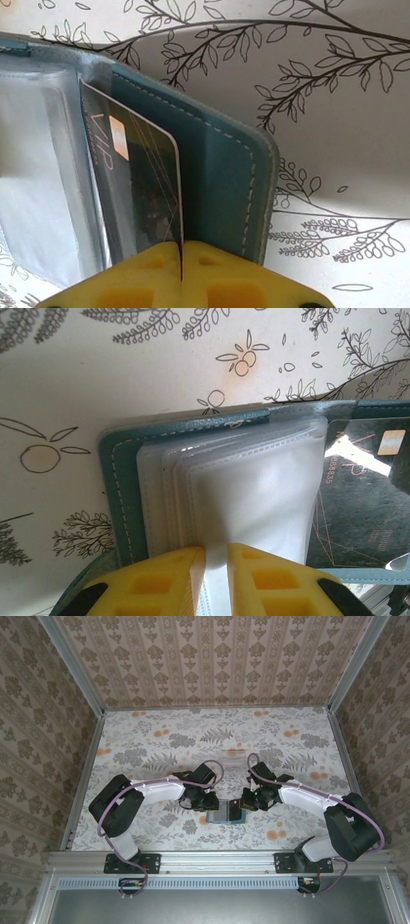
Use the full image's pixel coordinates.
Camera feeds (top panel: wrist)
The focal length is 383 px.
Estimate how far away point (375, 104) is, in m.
0.088
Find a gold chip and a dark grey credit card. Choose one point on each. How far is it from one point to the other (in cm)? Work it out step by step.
Gold chip: pixel (118, 136), depth ~ 11.4 cm
Dark grey credit card: pixel (139, 174), depth ~ 11.2 cm
Offset across the image ~ 1.3 cm
Depth offset = 11.4 - 11.2 = 0.2 cm
Straight-line distance = sqrt(offset across the image**2 + depth offset**2) = sqrt(1.3**2 + 0.2**2) = 1.3 cm
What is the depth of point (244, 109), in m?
0.104
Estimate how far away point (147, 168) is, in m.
0.108
